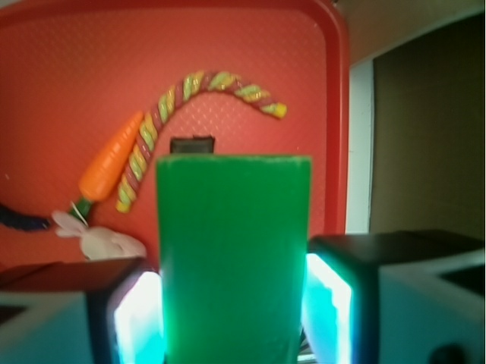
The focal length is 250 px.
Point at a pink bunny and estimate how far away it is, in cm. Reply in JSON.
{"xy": [107, 241], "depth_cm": 22.8}
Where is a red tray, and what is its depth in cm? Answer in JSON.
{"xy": [338, 114], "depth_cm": 24.3}
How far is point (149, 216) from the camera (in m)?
0.253
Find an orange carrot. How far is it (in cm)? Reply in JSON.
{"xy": [110, 162], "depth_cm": 22.2}
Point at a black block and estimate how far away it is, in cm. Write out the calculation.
Location: (191, 145)
Edges: (170, 144), (214, 144)
Apparent size = 214 - 170 = 44 px
Physical size ~ 4.0 cm
Distance = focal length * physical size / apparent size = 250 * 4.0 / 44 = 22.7 cm
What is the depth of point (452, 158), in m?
0.189
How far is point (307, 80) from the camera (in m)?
0.247
